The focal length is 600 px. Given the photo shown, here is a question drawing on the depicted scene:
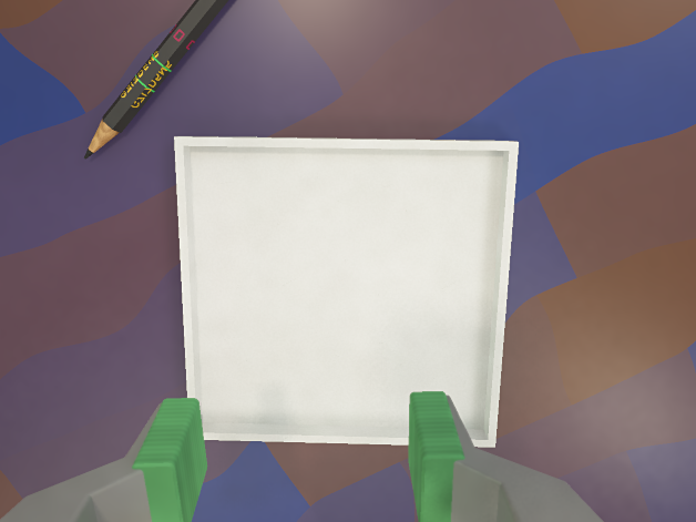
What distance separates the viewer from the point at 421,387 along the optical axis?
0.25 meters

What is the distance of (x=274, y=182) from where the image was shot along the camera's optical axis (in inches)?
9.09

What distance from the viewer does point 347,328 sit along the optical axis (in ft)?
0.80

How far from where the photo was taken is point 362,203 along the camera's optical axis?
0.761ft

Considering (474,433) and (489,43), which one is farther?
(474,433)

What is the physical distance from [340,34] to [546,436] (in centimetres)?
18.4

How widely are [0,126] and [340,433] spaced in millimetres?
181

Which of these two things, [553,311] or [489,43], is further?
[553,311]

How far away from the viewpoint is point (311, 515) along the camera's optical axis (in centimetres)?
26.7

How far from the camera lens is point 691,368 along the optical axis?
0.812ft

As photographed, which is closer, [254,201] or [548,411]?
[254,201]

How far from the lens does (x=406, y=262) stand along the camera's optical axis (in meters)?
0.24

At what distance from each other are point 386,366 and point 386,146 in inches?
3.53

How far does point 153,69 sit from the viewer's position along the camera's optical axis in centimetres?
21.7

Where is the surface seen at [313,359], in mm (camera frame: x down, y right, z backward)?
(41, -14, -247)

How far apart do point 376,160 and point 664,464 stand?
18.0 centimetres

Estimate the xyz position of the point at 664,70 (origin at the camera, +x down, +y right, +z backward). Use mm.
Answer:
(-70, 117, -221)
